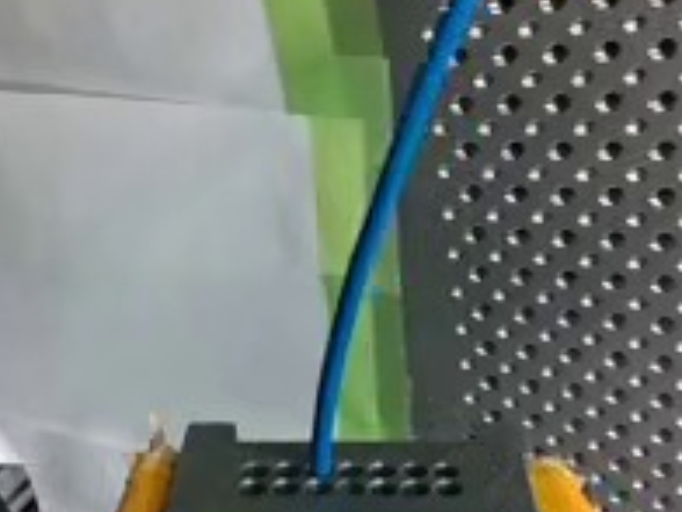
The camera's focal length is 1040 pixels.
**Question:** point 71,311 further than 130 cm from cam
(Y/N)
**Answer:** N

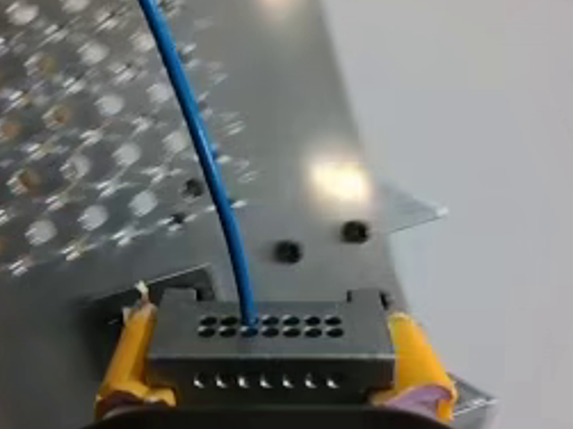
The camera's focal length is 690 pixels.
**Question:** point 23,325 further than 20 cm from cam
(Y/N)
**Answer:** Y

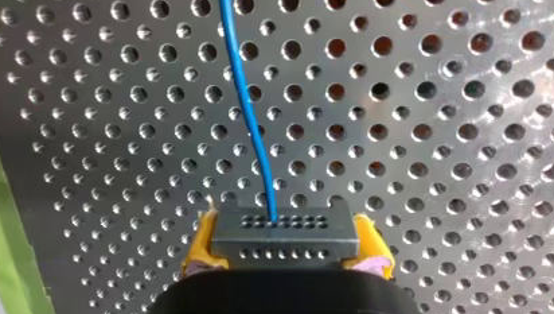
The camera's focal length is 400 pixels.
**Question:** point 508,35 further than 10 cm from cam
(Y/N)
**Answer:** Y

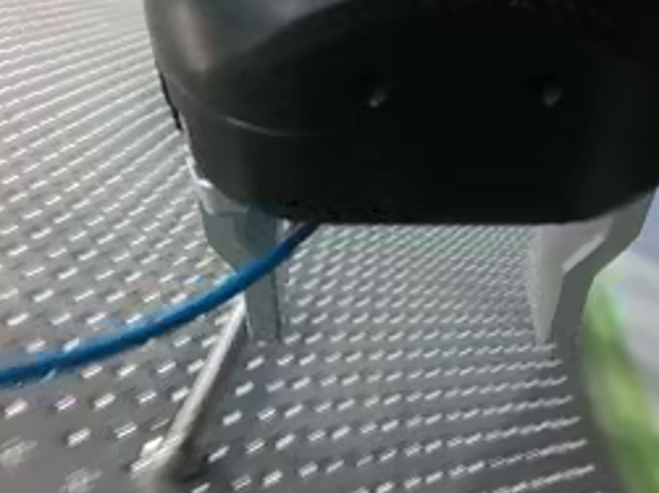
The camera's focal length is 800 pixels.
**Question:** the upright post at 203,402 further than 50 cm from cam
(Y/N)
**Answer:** N

